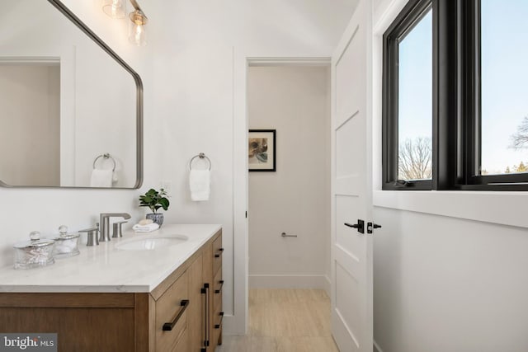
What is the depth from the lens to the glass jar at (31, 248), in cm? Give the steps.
Edges: (14, 250), (54, 250)
Actual size parallel to the image plane: about 13.0 cm
Size in pixels = 54 - 14 = 40 px
Focal length: about 290 px
Depth = focal length * actual size / size in pixels = 290 * 13.0 / 40 = 94.2 cm
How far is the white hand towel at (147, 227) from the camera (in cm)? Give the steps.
Edges: (132, 228), (159, 227)
Actual size parallel to the image plane: about 16.0 cm
Size in pixels = sqrt((159 - 132)^2 + (228 - 227)^2) = 27 px
Depth = focal length * actual size / size in pixels = 290 * 16.0 / 27 = 171.9 cm
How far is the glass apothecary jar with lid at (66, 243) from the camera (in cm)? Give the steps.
Edges: (64, 225), (64, 257)
Actual size parallel to the image plane: about 12.2 cm
Size in pixels = 257 - 225 = 32 px
Depth = focal length * actual size / size in pixels = 290 * 12.2 / 32 = 110.6 cm
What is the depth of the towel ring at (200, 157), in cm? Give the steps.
Edges: (188, 163), (211, 163)
Actual size parallel to the image plane: about 17.3 cm
Size in pixels = 211 - 188 = 23 px
Depth = focal length * actual size / size in pixels = 290 * 17.3 / 23 = 218.1 cm
